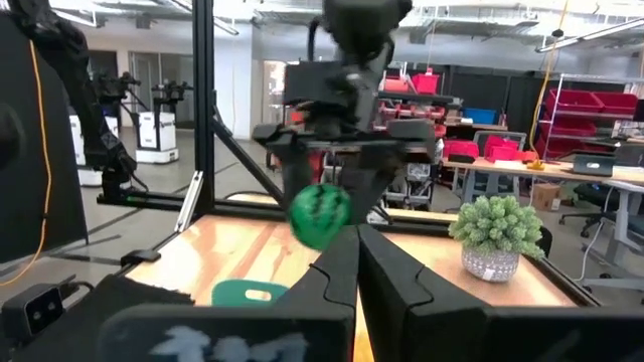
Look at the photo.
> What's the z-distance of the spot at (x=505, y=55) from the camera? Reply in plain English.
Measured from the camera, the spot at (x=505, y=55) is 452.2 centimetres away.
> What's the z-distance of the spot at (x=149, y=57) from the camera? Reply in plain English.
Measured from the camera, the spot at (x=149, y=57) is 480.2 centimetres away.
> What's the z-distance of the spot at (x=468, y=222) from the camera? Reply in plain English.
Measured from the camera, the spot at (x=468, y=222) is 56.6 centimetres away.
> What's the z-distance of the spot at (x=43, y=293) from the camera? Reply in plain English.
Measured from the camera, the spot at (x=43, y=293) is 37.8 centimetres away.
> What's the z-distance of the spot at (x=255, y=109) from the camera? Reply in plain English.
Measured from the camera, the spot at (x=255, y=109) is 502.3 centimetres away.
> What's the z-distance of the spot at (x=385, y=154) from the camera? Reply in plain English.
Measured from the camera, the spot at (x=385, y=154) is 27.4 centimetres away.
